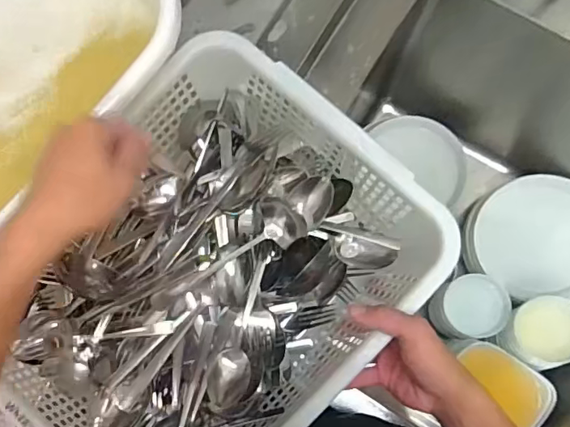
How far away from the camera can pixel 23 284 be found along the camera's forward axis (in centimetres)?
34.6

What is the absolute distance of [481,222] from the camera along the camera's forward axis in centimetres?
96.4

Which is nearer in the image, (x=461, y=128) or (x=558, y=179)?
(x=558, y=179)

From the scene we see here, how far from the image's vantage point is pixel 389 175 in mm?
517

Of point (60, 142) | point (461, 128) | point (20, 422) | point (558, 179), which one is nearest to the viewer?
point (60, 142)

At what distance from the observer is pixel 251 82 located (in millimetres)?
569

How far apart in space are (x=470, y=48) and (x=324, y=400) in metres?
0.724

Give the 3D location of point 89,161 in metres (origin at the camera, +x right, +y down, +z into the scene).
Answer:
(-0.148, -0.039, 0.382)

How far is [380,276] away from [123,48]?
370 millimetres

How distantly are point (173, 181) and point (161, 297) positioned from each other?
0.389ft

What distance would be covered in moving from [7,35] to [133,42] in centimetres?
14.3

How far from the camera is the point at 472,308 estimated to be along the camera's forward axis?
36.18 inches

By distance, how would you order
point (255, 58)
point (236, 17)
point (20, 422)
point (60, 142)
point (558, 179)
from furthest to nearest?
1. point (558, 179)
2. point (236, 17)
3. point (255, 58)
4. point (20, 422)
5. point (60, 142)

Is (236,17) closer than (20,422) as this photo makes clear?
No

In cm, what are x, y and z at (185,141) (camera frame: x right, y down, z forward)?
(-11.2, -7.7, 57.6)

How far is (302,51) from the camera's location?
668 mm

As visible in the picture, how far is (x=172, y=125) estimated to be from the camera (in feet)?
1.933

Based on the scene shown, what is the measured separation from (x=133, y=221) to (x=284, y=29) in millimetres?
315

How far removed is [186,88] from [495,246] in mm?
631

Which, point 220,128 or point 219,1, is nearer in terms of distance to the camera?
point 220,128

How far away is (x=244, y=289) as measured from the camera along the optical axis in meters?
0.508

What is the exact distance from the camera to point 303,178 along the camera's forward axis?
55.7 cm

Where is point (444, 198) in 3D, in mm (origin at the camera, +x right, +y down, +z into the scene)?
(276, -20, 969)
